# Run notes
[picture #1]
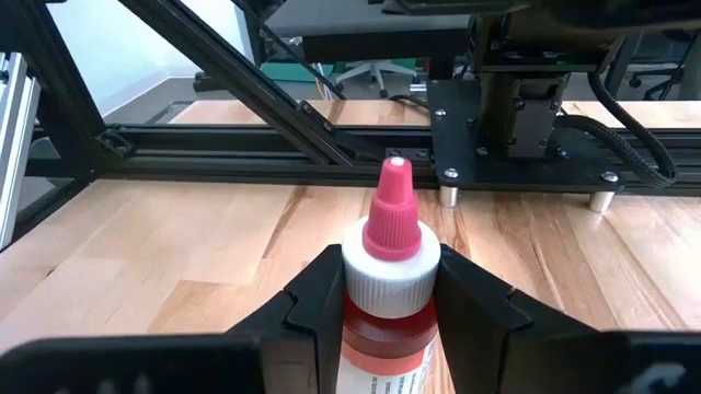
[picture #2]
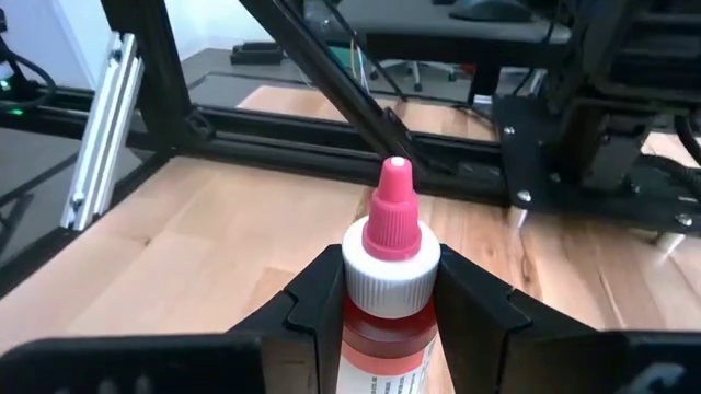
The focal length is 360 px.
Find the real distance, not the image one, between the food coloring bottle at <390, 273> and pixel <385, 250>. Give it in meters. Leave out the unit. 0.006
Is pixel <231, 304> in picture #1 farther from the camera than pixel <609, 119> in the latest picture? No
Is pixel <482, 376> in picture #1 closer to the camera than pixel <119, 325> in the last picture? Yes
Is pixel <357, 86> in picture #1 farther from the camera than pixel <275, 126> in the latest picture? Yes
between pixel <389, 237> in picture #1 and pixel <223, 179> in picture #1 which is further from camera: pixel <223, 179> in picture #1
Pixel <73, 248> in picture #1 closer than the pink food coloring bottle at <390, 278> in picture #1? No
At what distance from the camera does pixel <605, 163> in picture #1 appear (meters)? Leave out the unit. 0.244
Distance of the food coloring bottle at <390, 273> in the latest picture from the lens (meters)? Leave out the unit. 0.088
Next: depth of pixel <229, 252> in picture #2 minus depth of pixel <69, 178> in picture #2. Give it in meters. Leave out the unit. -0.064
